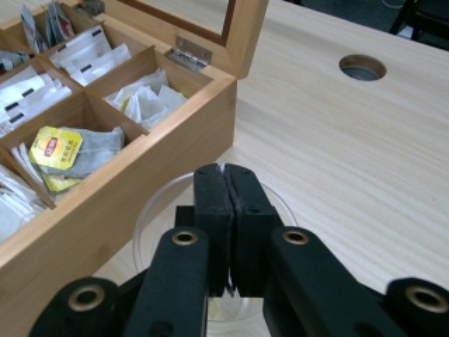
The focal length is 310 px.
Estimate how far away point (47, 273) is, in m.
0.18
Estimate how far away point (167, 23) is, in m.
0.25
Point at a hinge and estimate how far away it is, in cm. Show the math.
Location: (187, 54)
Edges: (185, 65), (196, 43)
Apparent span = √((196 - 185)² + (65 - 43)²) = 25 px
Actual span ≈ 1.8 cm
Depth = focal length × actual span / apparent span = 310 × 1.8 / 25 = 22.3 cm
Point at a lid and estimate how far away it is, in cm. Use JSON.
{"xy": [169, 20], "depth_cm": 24.8}
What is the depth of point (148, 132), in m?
0.19
